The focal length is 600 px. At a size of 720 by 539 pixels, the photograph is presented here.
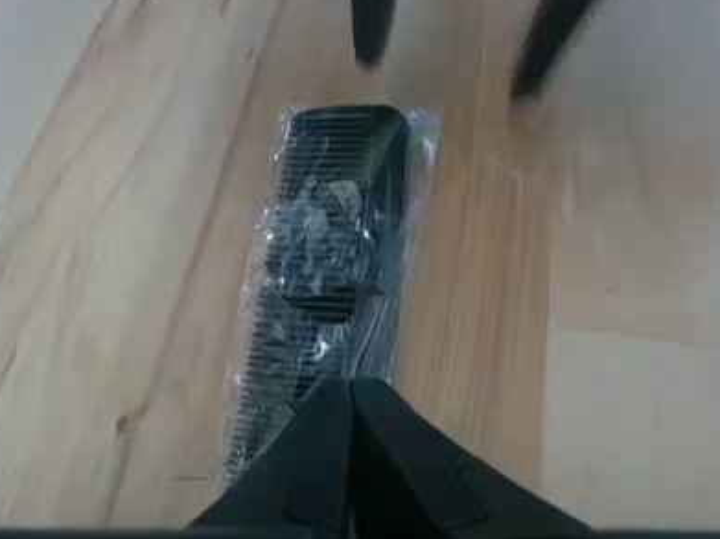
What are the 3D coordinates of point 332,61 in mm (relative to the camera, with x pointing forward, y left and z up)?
(149, 7, 51)

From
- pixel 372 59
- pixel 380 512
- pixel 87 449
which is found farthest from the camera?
pixel 372 59

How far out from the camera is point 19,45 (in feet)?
0.51

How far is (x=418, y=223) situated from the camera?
125 millimetres

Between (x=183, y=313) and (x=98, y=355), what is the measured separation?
0.73 inches

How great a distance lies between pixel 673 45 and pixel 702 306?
0.07m

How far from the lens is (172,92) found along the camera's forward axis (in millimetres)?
146

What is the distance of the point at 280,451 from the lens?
73 millimetres

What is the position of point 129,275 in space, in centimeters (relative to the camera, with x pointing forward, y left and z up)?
(12.1, 4.8, -0.1)

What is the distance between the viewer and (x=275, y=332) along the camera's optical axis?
0.374 ft

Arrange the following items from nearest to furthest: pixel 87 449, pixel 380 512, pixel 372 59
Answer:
pixel 380 512, pixel 87 449, pixel 372 59

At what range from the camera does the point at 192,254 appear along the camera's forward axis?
12.3 cm

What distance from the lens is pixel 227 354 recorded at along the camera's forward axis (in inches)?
4.43

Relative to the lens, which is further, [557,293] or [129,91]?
[129,91]

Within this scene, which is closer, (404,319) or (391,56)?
(404,319)

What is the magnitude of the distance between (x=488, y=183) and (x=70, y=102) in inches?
4.09

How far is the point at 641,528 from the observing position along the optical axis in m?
0.10

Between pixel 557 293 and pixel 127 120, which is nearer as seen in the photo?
pixel 557 293

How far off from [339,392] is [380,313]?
0.075 feet

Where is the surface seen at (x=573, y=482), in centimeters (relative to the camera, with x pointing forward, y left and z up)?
(10.1, -3.5, -3.5)

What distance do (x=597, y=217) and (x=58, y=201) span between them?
117 millimetres

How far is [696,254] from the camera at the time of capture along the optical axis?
120mm
